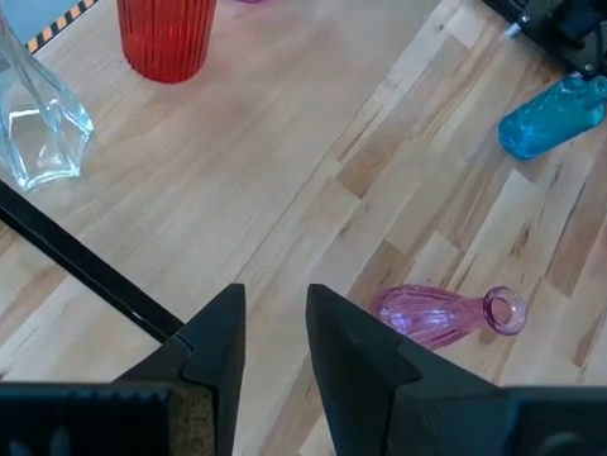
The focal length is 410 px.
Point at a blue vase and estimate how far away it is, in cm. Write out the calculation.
Pixel: (565, 109)
Edge pixels: (546, 91), (570, 137)
Apparent size = sqrt((570 - 546)^2 + (137 - 91)^2) = 52 px
True size: about 5.8 cm
Distance from the camera = focal length * true size / apparent size = 410 * 5.8 / 52 = 45.7 cm
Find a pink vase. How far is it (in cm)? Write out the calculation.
Pixel: (428, 312)
Edge pixels: (449, 292), (449, 344)
Apparent size = 344 - 292 = 52 px
True size: about 4.5 cm
Distance from the camera = focal length * true size / apparent size = 410 * 4.5 / 52 = 35.5 cm
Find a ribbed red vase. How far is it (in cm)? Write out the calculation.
Pixel: (163, 24)
Edge pixels: (123, 41), (208, 41)
Apparent size = 208 - 123 = 85 px
True size: about 5.4 cm
Distance from the camera = focal length * true size / apparent size = 410 * 5.4 / 85 = 26.0 cm
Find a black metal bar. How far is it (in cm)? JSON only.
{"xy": [23, 217], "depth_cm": 21.4}
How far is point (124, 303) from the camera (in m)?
0.210
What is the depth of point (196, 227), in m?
0.261
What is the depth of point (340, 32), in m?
0.325
